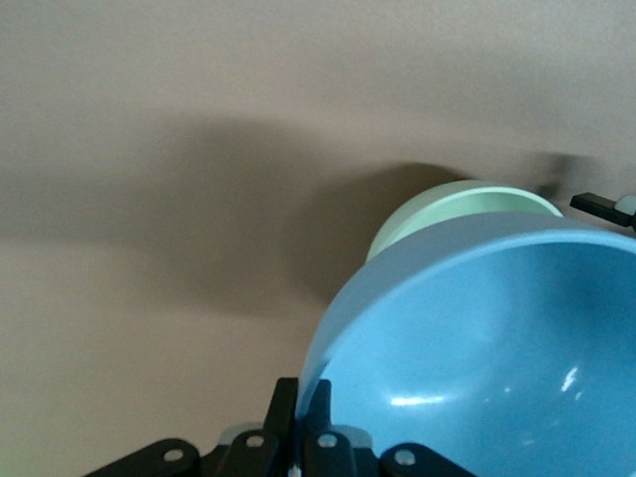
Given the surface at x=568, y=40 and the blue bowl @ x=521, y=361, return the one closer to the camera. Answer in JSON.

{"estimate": "blue bowl @ x=521, y=361"}

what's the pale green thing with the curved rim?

It's a round, bowl-like or cup-like container, mostly hidden from view.

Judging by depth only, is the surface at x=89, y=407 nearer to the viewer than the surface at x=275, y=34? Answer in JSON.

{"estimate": false}

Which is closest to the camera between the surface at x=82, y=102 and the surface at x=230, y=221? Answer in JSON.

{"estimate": "surface at x=82, y=102"}

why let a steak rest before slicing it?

Resting helps the meat hold on to more of its juices when you cut it.

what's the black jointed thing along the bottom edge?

That's the robot's gripper.

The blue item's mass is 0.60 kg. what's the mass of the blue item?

0.60 kg

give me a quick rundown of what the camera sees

A black gripper at the bottom edge is at the rim of a shiny blue bowl. A pale green round item sits partly hidden behind it, and another black piece pokes in at the right edge. The background is a plain beige surface with soft shadows.

